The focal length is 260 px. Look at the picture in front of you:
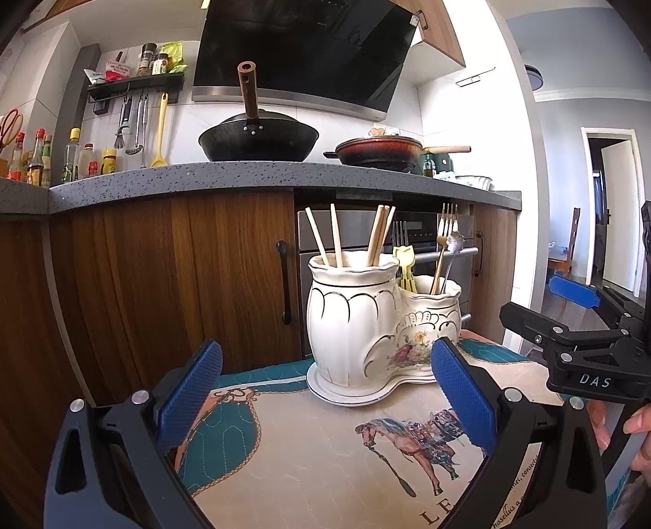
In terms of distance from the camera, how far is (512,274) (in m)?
0.968

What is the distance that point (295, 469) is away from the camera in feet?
0.534

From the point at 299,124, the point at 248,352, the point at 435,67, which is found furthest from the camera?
the point at 435,67

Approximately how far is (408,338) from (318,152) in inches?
39.17

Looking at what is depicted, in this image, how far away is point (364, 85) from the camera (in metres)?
0.973

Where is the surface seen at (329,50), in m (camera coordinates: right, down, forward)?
(0.017, -0.883, 0.808)

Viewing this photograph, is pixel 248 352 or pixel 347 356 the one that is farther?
pixel 248 352

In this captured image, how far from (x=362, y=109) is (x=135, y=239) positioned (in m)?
1.101

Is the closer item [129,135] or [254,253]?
[254,253]

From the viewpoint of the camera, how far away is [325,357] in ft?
0.751

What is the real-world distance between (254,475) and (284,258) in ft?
1.113

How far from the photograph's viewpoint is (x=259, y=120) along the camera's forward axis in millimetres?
538

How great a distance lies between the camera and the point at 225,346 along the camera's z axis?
429 millimetres

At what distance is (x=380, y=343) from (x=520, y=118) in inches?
48.94

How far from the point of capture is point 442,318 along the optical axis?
238mm

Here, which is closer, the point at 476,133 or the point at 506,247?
the point at 506,247

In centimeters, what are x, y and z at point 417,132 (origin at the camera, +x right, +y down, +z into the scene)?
(53.4, -76.7, 130.7)

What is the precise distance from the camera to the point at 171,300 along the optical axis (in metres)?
0.375

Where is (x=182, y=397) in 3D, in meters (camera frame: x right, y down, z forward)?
(-0.049, 0.045, 0.070)

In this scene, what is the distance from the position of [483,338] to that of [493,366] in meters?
0.091

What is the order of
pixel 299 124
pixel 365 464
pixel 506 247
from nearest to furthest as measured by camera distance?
pixel 365 464 → pixel 299 124 → pixel 506 247

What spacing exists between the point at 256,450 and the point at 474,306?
86.5 centimetres

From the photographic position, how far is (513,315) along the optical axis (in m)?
0.141
